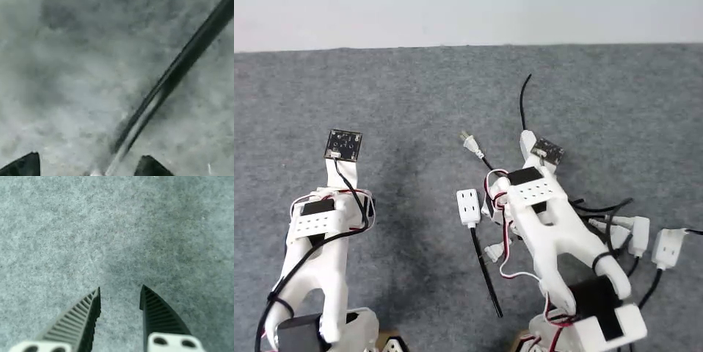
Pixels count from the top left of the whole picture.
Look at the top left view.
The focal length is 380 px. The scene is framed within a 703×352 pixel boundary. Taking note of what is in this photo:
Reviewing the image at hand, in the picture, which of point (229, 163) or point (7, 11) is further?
point (229, 163)

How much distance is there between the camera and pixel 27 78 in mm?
137

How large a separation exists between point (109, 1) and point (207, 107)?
52 mm

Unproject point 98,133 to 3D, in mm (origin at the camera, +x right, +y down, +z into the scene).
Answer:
(-7, 17, 146)

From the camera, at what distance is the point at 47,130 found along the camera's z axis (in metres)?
0.145

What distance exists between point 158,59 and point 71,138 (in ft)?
0.148

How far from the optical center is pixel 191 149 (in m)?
0.149

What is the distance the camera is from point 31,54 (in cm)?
13.3

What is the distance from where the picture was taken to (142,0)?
12.7cm

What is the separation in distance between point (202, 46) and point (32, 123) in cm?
6.7

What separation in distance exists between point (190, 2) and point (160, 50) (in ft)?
0.059

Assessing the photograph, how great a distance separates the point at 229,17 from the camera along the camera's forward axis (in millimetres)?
128

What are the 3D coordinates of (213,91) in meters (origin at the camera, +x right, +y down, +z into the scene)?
(0.033, 0.001, 0.140)

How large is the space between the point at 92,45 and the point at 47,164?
0.054m

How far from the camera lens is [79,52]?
13.3 cm

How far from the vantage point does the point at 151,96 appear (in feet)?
0.454

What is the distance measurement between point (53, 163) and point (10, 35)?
55 mm

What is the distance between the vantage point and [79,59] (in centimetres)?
13.4

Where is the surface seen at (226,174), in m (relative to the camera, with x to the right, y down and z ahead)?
(0.042, 0.034, 0.154)

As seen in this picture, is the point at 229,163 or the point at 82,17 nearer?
the point at 82,17
